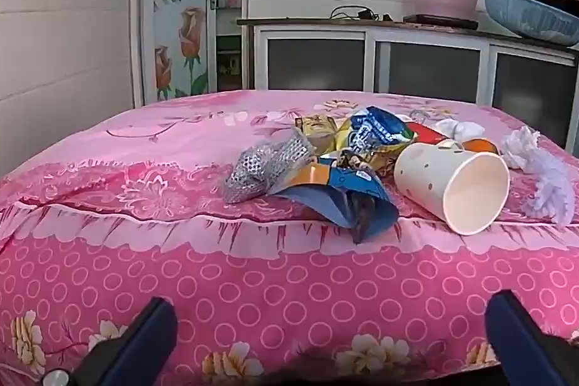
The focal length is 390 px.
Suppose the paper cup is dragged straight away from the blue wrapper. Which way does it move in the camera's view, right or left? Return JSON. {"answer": "right"}
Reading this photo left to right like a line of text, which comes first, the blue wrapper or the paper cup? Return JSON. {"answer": "the blue wrapper"}
